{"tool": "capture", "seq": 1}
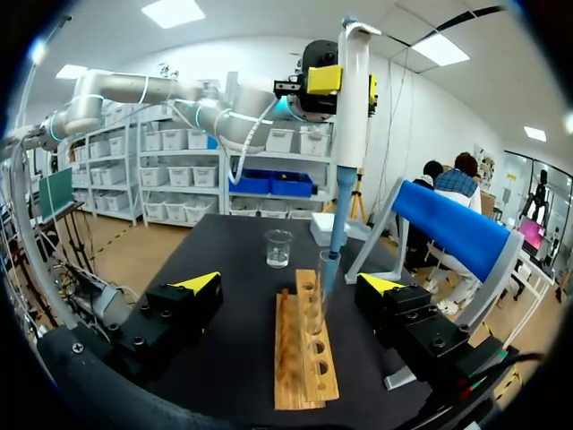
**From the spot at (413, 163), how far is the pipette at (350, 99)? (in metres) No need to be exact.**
3.0 m

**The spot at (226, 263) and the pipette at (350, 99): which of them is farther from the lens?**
The spot at (226, 263)

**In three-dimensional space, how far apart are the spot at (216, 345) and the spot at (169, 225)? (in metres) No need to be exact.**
2.4 m

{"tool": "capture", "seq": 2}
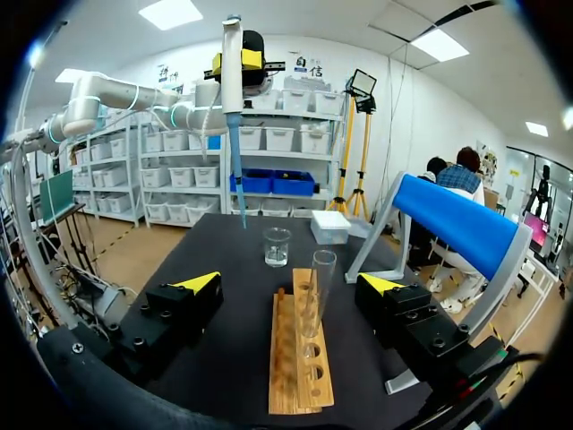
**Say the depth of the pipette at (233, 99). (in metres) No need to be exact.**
0.2 m

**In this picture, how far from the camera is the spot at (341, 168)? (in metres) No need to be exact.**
1.8 m

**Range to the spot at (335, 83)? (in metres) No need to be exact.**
2.0 m

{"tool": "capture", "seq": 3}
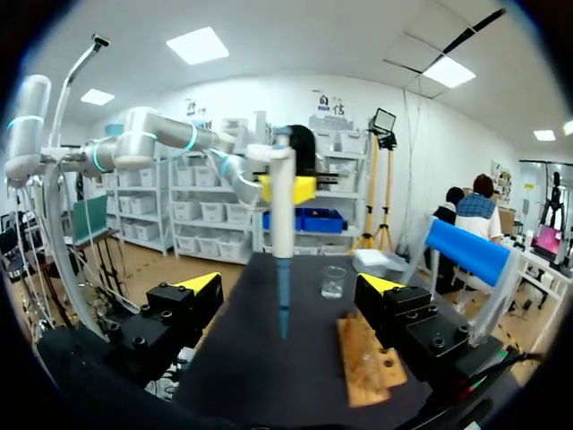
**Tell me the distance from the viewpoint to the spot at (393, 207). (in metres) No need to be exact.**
2.4 m

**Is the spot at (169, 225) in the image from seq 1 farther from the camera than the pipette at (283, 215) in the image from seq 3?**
Yes

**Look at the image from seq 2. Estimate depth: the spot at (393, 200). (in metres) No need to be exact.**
0.3 m

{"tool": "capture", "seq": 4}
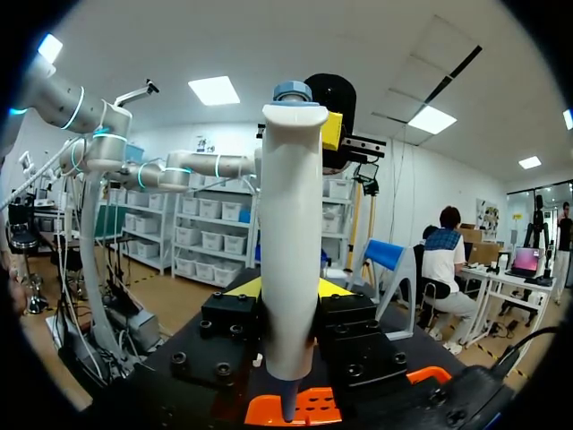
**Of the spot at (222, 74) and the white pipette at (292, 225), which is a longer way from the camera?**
The spot at (222, 74)

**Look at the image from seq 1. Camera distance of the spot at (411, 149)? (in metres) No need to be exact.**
2.3 m

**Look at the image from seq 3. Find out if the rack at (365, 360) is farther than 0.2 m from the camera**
Yes

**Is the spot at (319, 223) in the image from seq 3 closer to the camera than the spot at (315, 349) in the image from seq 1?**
No

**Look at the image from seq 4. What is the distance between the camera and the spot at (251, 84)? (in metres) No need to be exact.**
2.0 m

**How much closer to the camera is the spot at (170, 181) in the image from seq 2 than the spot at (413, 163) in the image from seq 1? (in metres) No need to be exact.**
0.3 m

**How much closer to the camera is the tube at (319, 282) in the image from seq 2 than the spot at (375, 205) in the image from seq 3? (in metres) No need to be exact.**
2.2 m

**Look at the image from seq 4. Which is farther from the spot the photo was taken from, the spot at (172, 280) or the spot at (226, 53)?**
The spot at (172, 280)

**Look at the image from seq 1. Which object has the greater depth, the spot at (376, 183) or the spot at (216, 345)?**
The spot at (376, 183)

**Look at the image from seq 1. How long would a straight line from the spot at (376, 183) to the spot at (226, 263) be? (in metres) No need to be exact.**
2.5 m

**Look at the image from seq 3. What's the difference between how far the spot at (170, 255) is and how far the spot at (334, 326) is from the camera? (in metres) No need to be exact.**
1.8 m

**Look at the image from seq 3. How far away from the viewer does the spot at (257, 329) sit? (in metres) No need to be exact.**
0.4 m

